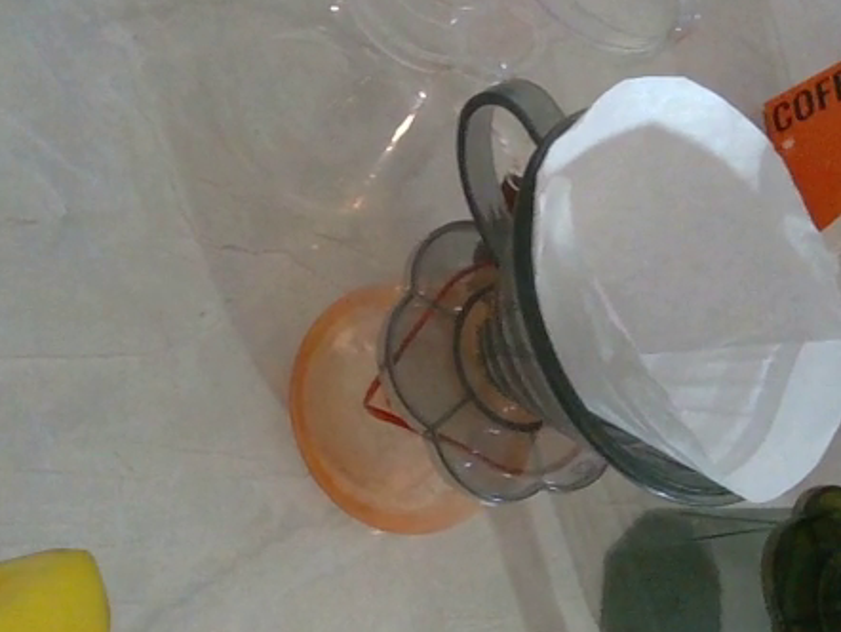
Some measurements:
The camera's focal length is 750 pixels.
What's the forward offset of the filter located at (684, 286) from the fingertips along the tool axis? roughly 13.2cm
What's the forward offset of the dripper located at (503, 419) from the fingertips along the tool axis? roughly 12.8cm
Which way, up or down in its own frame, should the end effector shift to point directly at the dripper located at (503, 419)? down
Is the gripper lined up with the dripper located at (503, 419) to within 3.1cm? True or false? false
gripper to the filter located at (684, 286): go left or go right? right
